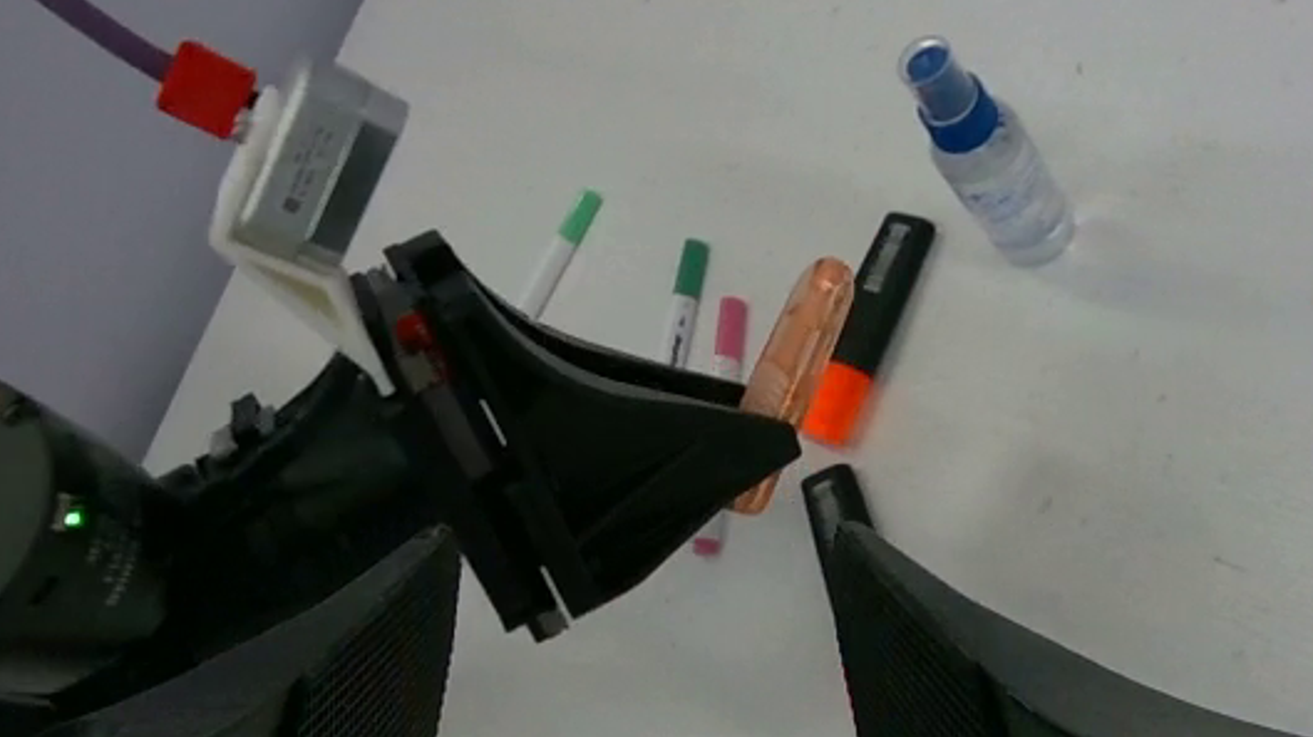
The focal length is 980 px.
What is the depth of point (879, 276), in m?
0.418
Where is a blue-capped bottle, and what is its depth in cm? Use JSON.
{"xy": [986, 155], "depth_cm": 32.5}
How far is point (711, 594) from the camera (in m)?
0.439
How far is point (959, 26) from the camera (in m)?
0.447
